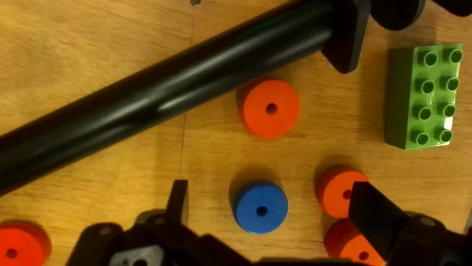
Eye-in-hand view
End to end, the green brick near (429, 95) spans about 6.0 centimeters.
Ranking the blue circle near (261, 207) and the black clamp bar near (146, 104) by depth, the farther comes out as the blue circle.
The camera is separated from the green brick near (429, 95) by 18.3 centimeters.
